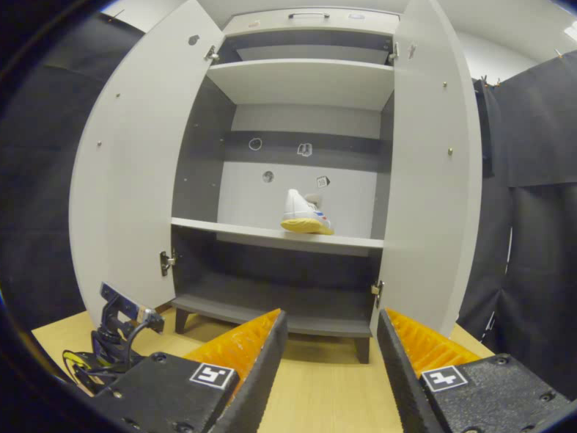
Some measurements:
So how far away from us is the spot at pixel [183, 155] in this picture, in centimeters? I'd say 52.4 cm.
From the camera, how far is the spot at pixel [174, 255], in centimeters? 51.3 cm or so.
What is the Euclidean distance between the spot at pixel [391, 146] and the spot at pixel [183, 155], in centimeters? I get 49.6 cm.
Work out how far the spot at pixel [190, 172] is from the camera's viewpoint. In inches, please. I'd say 22.4 in.
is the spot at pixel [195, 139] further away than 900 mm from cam No
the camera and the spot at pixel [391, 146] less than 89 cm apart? Yes
